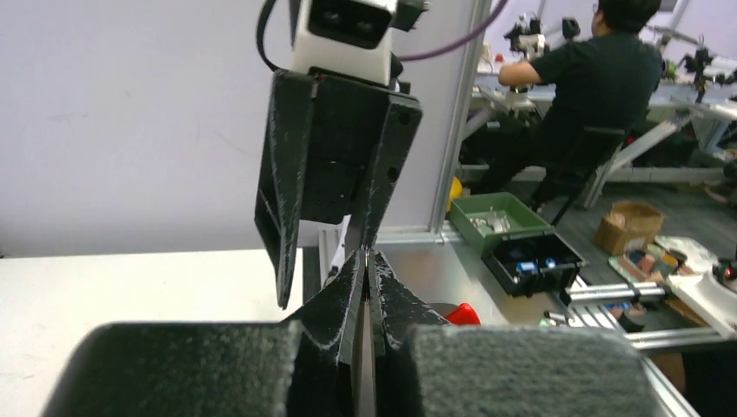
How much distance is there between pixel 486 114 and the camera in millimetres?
2133

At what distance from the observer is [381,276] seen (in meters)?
0.111

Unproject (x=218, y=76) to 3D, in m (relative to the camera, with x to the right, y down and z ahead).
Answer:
(-0.283, -0.248, 0.687)

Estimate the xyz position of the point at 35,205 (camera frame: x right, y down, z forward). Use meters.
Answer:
(-0.691, -0.014, 0.761)

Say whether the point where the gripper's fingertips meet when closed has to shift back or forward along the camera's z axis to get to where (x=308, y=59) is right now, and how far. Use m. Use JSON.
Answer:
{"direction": "forward", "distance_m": 0.055}

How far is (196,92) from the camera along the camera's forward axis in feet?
2.278

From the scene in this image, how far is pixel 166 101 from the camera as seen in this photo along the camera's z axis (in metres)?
0.693

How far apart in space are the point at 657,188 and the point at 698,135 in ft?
1.669

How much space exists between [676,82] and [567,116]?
184.7 centimetres

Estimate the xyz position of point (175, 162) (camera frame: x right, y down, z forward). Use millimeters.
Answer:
(-402, -102, 761)

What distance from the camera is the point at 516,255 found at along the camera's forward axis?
880mm

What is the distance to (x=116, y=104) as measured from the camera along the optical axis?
68.2 cm

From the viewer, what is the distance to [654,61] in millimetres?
1501

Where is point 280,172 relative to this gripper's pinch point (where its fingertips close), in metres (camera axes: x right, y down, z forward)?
(-0.048, -0.040, 0.053)

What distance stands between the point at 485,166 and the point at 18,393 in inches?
90.48

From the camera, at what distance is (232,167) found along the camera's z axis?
0.789 m

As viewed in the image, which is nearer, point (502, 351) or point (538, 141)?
point (502, 351)

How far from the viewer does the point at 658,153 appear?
299.0 cm

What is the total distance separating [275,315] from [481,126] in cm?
194.0

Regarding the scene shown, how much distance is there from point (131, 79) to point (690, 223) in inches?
141.92

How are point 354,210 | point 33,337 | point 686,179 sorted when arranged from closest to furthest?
point 354,210 → point 33,337 → point 686,179

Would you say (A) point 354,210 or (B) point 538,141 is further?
(B) point 538,141

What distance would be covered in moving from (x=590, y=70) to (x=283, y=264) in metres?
1.718

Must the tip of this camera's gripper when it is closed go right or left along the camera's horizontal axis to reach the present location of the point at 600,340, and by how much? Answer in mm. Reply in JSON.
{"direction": "right", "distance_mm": 21}

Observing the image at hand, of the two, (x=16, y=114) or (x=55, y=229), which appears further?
(x=55, y=229)

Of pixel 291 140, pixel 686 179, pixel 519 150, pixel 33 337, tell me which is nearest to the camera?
pixel 291 140

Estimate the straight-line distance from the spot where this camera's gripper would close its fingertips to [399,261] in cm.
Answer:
72.0
